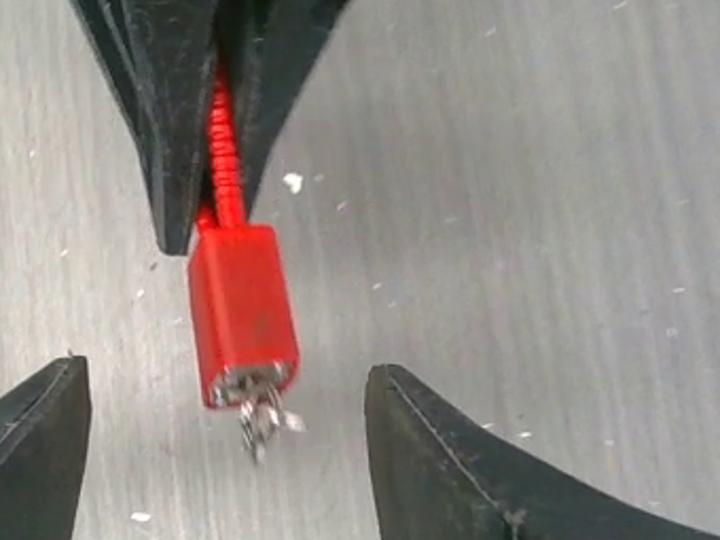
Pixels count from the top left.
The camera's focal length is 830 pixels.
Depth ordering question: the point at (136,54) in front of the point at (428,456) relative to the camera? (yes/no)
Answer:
No
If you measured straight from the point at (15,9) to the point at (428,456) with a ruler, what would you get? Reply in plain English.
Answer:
About 40.5 centimeters apart.
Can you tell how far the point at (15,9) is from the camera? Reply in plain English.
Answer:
About 42.3 centimeters from the camera.
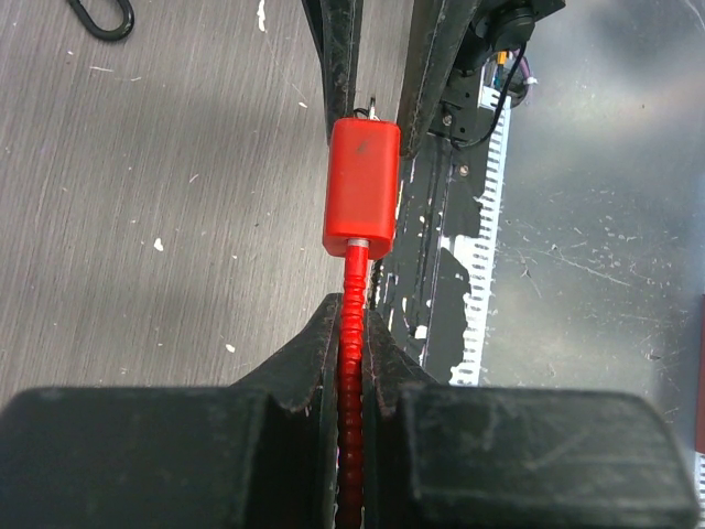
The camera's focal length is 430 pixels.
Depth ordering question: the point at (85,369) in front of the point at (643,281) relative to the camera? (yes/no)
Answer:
Yes
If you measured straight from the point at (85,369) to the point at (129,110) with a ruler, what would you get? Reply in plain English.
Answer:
About 21.6 centimeters apart.
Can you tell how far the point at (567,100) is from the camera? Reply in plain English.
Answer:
About 51.8 centimeters from the camera.
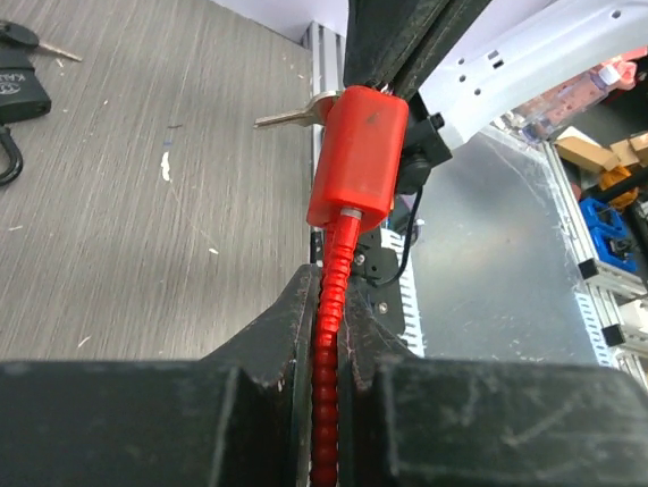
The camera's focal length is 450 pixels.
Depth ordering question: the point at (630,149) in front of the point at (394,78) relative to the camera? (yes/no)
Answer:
No
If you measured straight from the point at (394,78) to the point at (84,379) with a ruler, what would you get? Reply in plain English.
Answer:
About 11.4 centimeters apart.
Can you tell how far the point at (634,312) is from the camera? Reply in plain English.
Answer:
About 75.3 centimeters from the camera.
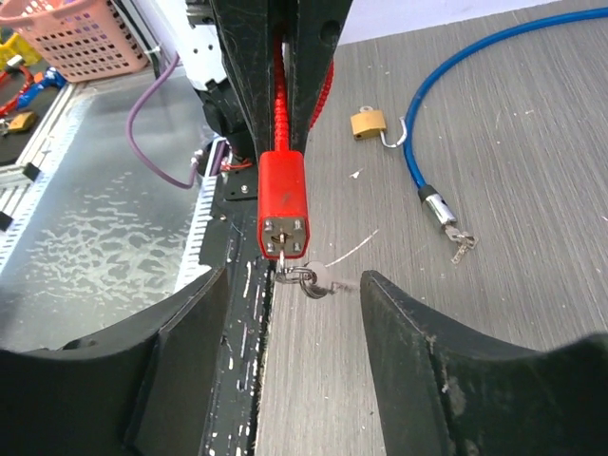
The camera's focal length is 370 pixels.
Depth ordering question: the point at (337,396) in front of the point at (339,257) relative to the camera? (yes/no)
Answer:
Yes
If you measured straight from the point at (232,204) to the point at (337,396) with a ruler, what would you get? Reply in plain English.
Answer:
About 30.0 centimeters apart.
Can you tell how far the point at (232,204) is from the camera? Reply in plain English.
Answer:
About 54.5 centimeters from the camera.
